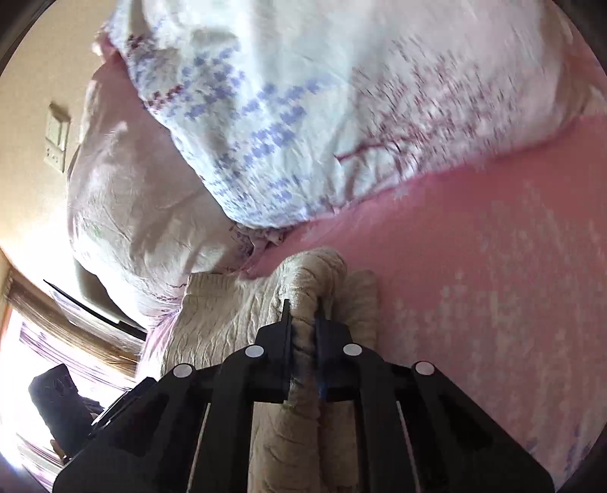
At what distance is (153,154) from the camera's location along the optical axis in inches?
7.80

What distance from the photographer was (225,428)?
47 millimetres

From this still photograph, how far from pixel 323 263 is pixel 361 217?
0.296 ft

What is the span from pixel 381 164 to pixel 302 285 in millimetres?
97

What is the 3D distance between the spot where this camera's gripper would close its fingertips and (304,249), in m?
0.112

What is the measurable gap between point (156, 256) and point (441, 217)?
0.317 m

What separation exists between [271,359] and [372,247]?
0.125 m

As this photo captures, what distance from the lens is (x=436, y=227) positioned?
0.479ft

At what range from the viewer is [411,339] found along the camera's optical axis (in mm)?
122

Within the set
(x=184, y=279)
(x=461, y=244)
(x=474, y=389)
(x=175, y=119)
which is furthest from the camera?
(x=184, y=279)

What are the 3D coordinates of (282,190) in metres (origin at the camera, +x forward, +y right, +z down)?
(0.183, -0.016, -0.045)

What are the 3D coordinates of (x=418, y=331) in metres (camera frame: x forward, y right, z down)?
(0.122, 0.070, 0.051)

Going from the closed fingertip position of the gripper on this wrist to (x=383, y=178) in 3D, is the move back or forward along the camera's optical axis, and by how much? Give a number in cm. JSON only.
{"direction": "forward", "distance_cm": 3.0}

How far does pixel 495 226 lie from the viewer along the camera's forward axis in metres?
0.113

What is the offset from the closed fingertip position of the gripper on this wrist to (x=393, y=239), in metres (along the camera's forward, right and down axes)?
(0.039, 0.068, -0.042)

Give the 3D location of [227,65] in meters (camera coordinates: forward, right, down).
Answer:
(0.118, -0.052, -0.125)

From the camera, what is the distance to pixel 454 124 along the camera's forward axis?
0.105 meters

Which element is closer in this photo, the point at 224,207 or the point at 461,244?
the point at 461,244

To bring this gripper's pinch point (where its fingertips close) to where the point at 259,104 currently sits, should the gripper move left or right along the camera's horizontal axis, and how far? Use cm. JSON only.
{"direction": "left", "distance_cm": 3.0}

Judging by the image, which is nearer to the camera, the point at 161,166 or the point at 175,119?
the point at 175,119

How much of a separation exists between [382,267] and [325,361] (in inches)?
3.90

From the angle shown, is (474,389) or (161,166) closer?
(474,389)

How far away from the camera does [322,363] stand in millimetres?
81

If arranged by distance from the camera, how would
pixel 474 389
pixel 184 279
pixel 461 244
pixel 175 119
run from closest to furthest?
pixel 474 389 → pixel 461 244 → pixel 175 119 → pixel 184 279

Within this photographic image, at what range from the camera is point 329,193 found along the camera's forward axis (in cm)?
17.8

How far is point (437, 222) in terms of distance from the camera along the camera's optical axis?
147mm

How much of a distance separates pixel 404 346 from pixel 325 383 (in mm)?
73
